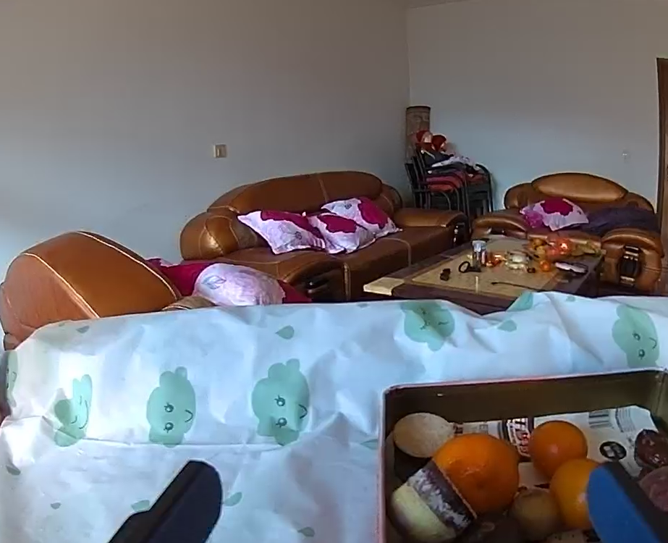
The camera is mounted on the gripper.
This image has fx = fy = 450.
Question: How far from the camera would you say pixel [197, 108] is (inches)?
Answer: 105.2

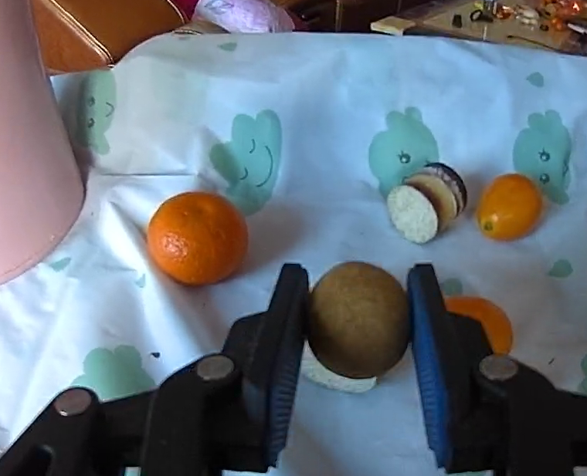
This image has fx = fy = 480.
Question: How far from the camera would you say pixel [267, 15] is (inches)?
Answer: 47.7

